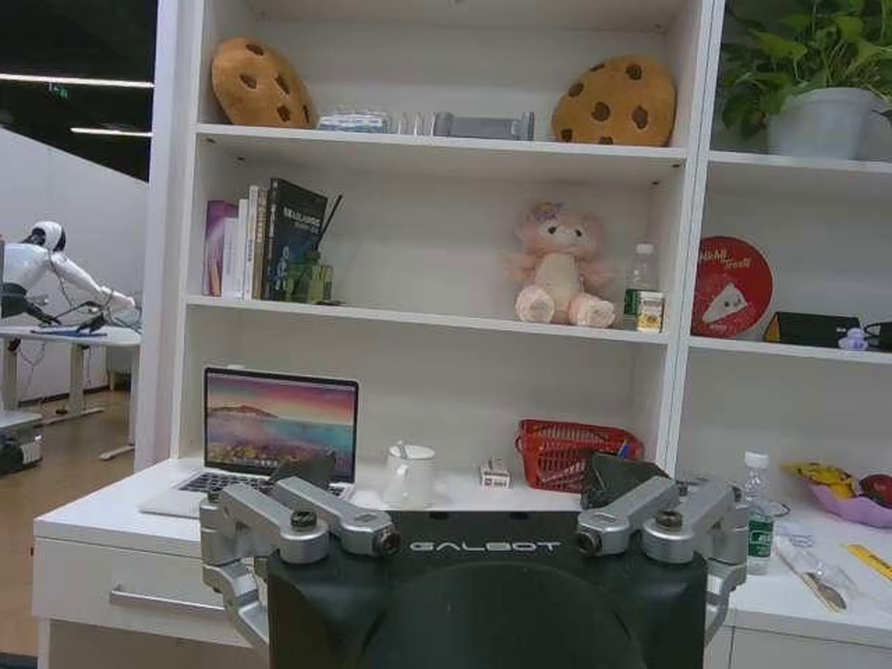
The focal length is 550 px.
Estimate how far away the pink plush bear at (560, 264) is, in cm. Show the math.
Actual span: about 20.0 cm
Endpoints: (509, 264), (602, 264)
Span in the image = 602 - 509 = 93 px
Distance from the camera = focal length * actual span / span in the image = 550 * 20.0 / 93 = 118.3 cm
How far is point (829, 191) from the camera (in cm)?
112.0
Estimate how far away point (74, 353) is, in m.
4.164
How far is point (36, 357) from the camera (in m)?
4.240
